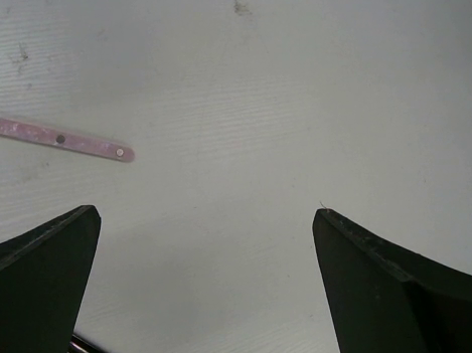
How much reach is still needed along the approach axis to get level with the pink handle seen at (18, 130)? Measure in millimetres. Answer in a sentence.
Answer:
The forward offset of the pink handle seen at (18, 130) from the gripper's fingertips along the tool axis is 125 mm.
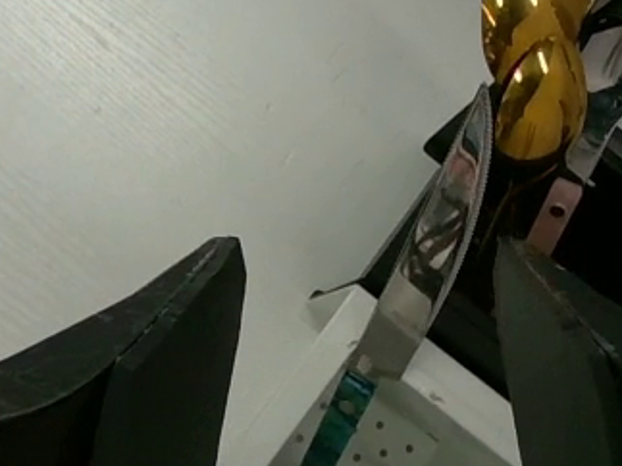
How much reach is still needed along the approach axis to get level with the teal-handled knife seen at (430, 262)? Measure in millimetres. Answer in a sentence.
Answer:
The forward offset of the teal-handled knife seen at (430, 262) from the gripper's fingertips along the tool axis is 40 mm.
